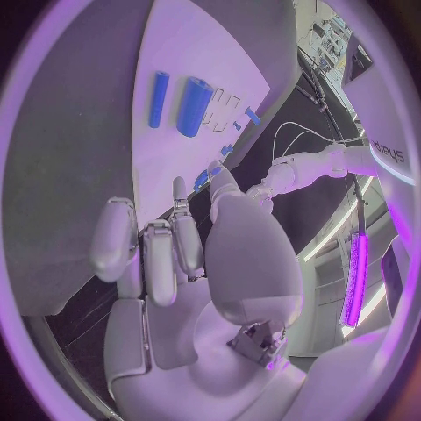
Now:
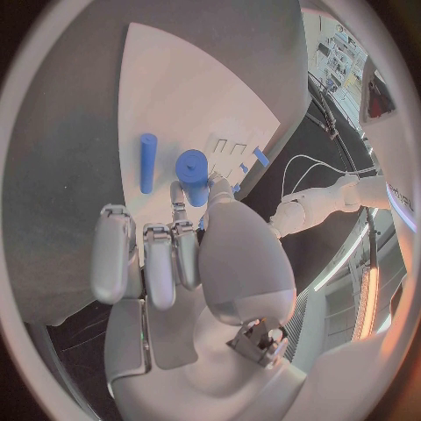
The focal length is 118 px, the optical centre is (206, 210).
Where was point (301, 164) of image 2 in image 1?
[291, 130]
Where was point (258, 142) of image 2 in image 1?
[250, 102]
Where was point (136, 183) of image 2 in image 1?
[145, 119]
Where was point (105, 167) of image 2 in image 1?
[121, 99]
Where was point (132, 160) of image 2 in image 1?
[145, 95]
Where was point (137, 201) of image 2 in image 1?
[143, 140]
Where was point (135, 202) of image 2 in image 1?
[142, 141]
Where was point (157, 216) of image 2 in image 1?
[159, 163]
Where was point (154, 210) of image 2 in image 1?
[157, 156]
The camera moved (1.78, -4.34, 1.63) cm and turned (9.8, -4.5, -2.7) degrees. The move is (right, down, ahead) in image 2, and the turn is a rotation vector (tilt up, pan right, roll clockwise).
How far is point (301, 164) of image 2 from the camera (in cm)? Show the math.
Match in image 1: (291, 130)
Lens distortion: too large to triangulate
Estimated depth: about 55.7 cm
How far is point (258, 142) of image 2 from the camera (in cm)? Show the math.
Match in image 1: (250, 102)
Lens distortion: too large to triangulate
Estimated depth: about 25.8 cm
